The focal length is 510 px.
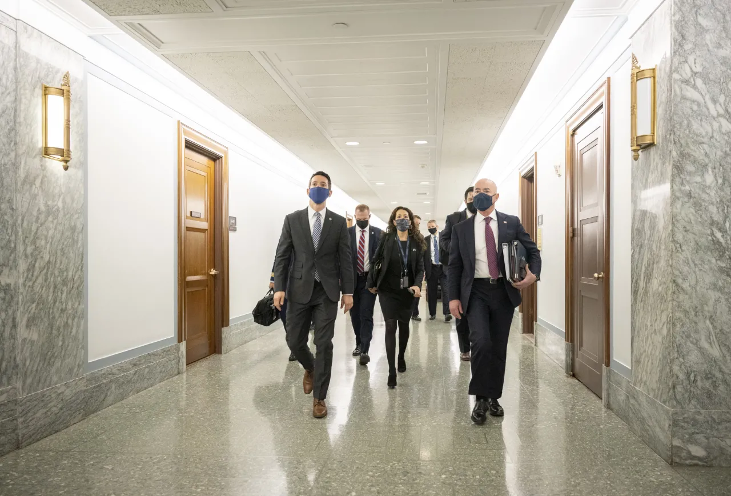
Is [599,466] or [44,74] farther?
[44,74]

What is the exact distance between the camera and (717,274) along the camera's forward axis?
275 centimetres

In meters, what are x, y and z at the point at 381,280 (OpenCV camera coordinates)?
(0.14, 0.29, 4.54)

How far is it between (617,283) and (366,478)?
2319 mm

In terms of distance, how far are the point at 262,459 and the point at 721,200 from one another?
290 centimetres

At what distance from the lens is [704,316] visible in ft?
9.02

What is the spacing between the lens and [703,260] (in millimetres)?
2748

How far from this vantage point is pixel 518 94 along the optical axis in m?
5.12

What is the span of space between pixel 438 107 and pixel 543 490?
13.8ft

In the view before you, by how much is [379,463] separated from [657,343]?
1727 millimetres

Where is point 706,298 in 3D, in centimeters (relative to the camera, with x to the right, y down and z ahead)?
(185, 27, 275)

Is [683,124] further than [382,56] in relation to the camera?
No

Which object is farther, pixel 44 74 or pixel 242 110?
pixel 242 110

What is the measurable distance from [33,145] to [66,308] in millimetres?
1093

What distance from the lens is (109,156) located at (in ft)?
13.2

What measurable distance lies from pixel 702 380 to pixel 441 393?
1936mm

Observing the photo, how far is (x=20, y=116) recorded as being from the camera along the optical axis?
3111 mm

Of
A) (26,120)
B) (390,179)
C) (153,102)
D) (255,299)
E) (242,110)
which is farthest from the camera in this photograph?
(390,179)

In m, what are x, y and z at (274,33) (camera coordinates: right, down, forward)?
(-0.67, -1.58, 3.73)

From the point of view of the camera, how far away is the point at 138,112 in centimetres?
445

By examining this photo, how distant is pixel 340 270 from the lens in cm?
379

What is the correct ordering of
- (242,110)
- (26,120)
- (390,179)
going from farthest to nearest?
(390,179) → (242,110) → (26,120)

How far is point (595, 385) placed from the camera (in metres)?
4.15
